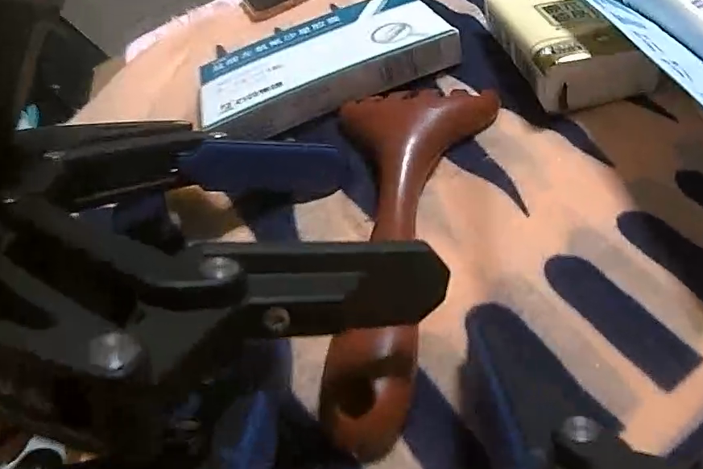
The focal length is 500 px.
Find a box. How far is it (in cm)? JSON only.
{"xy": [361, 50], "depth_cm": 20.8}
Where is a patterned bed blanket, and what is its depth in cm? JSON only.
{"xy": [674, 348], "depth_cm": 11.1}
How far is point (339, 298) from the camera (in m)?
0.09
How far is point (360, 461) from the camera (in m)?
0.11
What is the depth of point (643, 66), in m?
0.17
